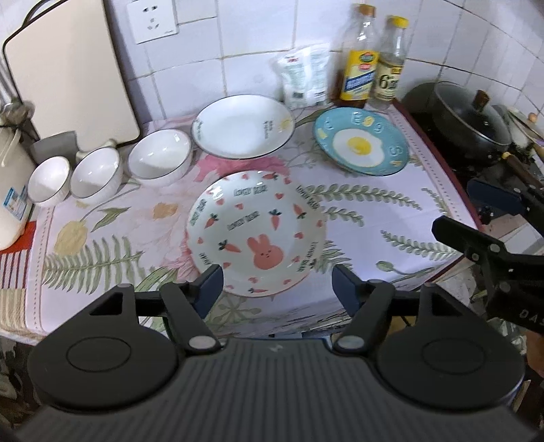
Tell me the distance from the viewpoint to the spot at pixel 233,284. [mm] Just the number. 334
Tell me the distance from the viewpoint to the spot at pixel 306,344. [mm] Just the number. 60
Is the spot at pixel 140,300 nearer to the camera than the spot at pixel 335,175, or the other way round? spot at pixel 140,300
